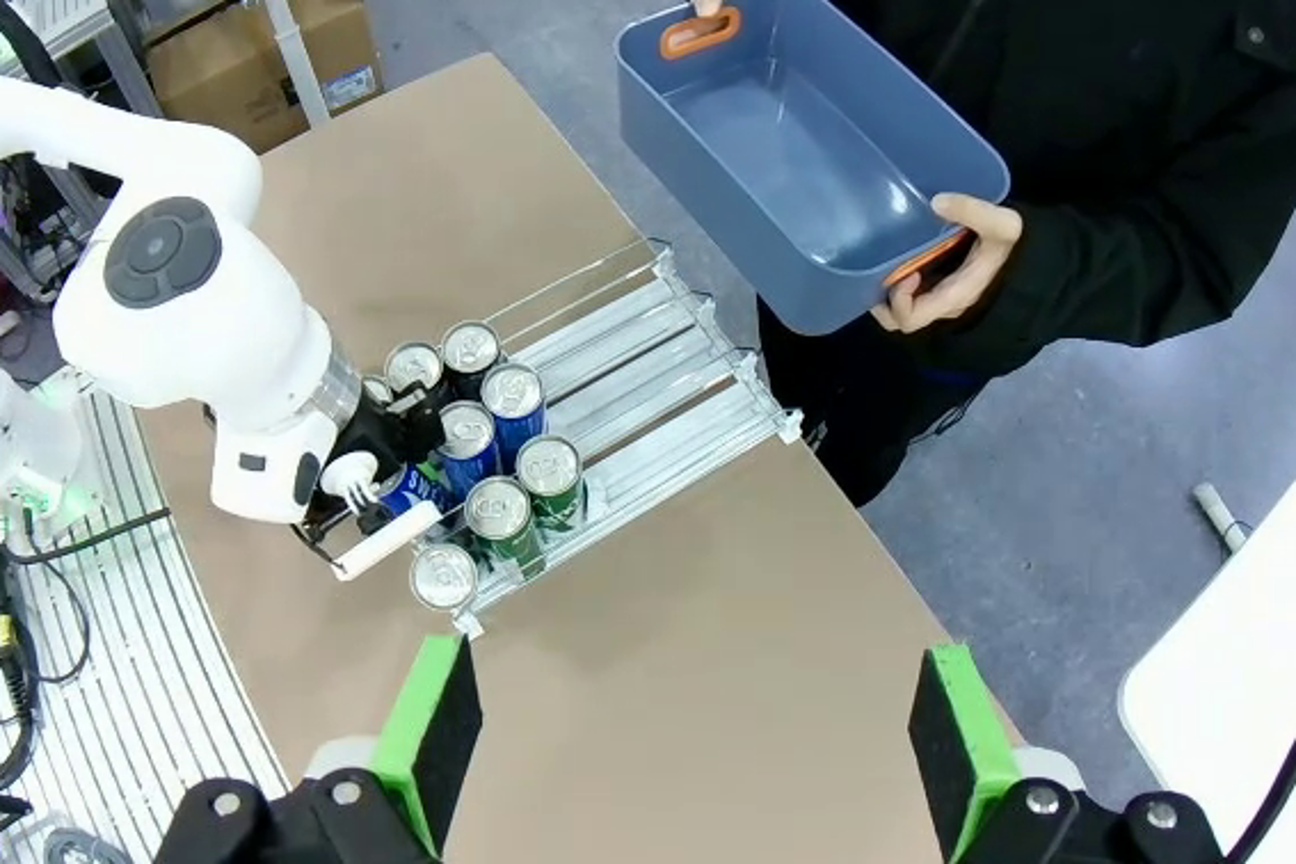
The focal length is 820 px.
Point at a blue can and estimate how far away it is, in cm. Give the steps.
Pixel: (467, 456)
Edge pixels: (439, 455), (496, 447)
Size in the image = √((496 − 439)² + (455 − 447)²) = 58 px
True size ≈ 4.7 cm
Distance from the camera = focal length × true size / size in the image = 820 × 4.7 / 58 = 66.4 cm
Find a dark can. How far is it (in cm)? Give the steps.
Pixel: (549, 462)
Edge pixels: (522, 483), (584, 483)
Size in the image = 584 − 522 = 62 px
True size ≈ 4.8 cm
Distance from the camera = focal length × true size / size in the image = 820 × 4.8 / 62 = 63.5 cm
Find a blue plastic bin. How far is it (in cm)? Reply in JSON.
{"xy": [792, 136], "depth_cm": 65.5}
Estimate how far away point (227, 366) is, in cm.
38.4
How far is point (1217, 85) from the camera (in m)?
0.488
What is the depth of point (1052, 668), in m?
1.650
